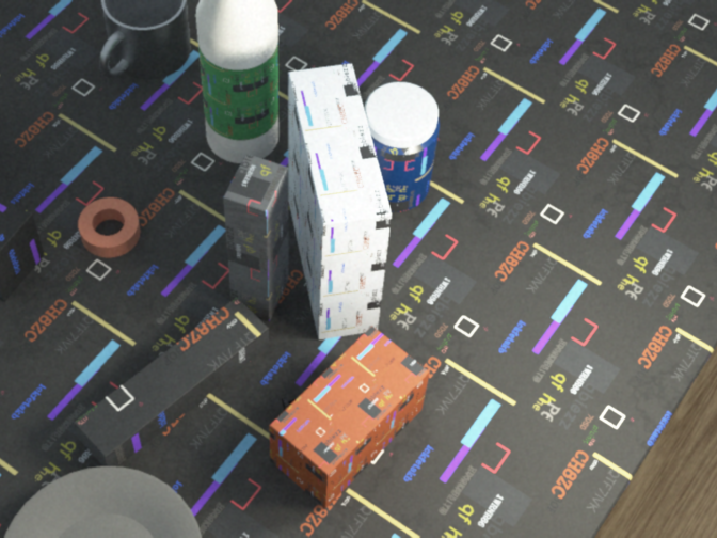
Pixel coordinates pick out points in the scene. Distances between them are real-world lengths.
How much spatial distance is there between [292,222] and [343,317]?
0.473 feet

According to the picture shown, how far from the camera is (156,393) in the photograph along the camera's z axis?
1.188m

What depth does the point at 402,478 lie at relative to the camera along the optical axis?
1.196 meters

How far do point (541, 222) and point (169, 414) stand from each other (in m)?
0.429

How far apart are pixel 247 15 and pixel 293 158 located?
0.139 metres

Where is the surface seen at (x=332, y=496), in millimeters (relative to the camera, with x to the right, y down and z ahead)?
(-23, 202, 1169)

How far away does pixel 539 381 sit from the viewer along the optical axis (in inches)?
49.34

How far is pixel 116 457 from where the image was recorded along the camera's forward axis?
1173 mm

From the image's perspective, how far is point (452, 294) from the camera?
4.261 ft

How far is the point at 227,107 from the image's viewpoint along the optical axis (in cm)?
129.1

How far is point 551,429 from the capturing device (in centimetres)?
122.8

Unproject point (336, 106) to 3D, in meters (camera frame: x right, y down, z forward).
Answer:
(-0.019, -0.143, 1.156)

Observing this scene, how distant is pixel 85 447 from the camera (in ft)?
3.928

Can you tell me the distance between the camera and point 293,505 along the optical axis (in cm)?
117.8

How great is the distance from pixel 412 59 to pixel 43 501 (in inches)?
24.59

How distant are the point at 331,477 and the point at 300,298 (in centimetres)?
22.4

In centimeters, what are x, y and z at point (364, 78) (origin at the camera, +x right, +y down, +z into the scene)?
(0.6, -20.7, 143.4)
